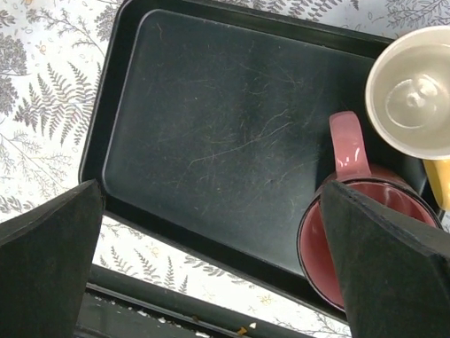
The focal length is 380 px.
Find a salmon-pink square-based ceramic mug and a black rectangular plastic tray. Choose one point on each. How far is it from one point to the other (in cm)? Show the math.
Salmon-pink square-based ceramic mug: at (364, 176), depth: about 23.4 cm
Black rectangular plastic tray: at (231, 77), depth: about 38.0 cm
Gap in the image plane: about 11.3 cm
Depth gap = 38.0 - 23.4 = 14.6 cm
Straight-line distance = sqrt(gap in the image plane^2 + depth gap^2) = sqrt(11.3^2 + 14.6^2) = 18.5 cm
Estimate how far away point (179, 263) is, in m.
0.41
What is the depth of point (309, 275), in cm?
24.6
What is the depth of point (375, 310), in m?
0.10
